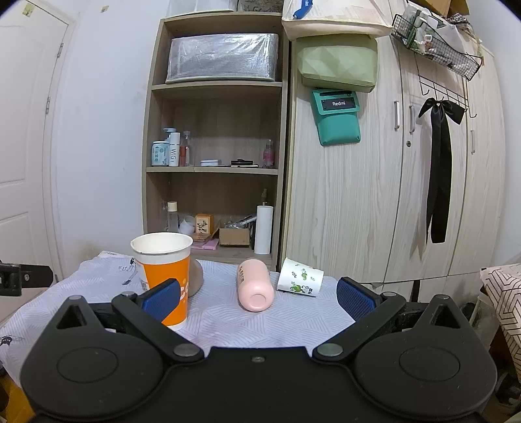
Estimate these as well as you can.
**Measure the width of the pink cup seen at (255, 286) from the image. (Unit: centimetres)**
6.1

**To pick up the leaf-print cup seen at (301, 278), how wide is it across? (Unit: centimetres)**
5.9

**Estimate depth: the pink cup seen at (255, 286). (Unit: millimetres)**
389

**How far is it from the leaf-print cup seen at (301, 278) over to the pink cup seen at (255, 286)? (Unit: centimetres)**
10.2

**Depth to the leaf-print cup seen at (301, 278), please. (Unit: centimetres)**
44.5

